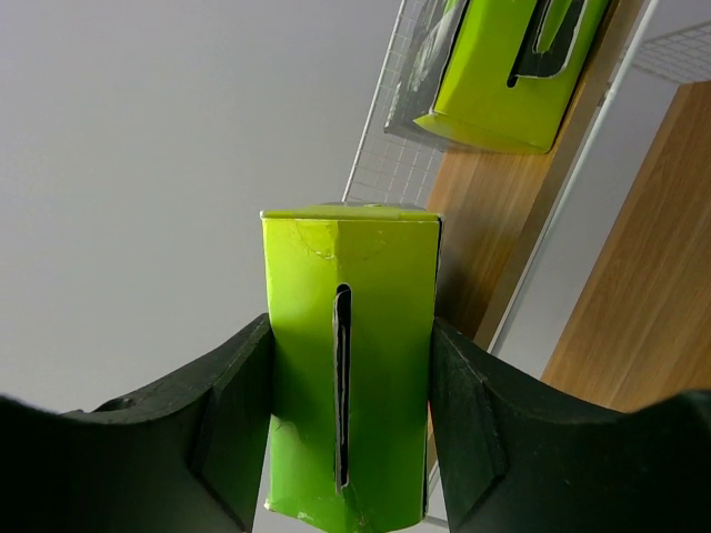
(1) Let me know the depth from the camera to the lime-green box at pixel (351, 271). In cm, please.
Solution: 11.2 centimeters.
